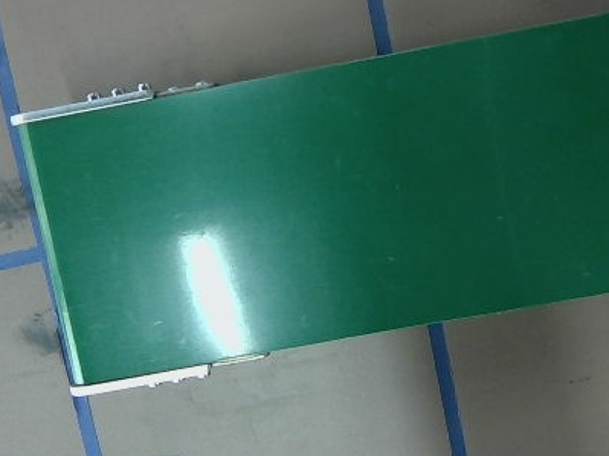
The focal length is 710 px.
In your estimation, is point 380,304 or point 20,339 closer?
point 380,304

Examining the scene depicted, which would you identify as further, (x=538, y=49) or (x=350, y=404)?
(x=350, y=404)

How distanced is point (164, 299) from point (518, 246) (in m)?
0.199

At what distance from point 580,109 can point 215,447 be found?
317 millimetres

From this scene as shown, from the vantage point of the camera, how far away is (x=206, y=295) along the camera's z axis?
400mm

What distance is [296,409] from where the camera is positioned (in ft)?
1.559

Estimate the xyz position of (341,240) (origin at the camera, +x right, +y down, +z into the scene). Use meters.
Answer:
(0.020, 0.007, 0.391)

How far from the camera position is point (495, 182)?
381 millimetres

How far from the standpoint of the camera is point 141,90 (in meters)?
0.392

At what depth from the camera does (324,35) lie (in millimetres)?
446

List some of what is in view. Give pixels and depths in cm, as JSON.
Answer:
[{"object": "belt", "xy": [460, 185], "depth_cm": 38.2}]

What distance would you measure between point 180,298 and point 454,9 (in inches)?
9.59

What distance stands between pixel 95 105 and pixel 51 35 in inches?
3.99

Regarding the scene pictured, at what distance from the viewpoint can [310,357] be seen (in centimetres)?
47.0

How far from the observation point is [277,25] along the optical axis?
17.61 inches

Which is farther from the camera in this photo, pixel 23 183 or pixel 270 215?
pixel 23 183

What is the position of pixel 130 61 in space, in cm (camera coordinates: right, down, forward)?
(-11.1, -10.7, 45.7)

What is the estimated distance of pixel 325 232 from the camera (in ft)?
1.283
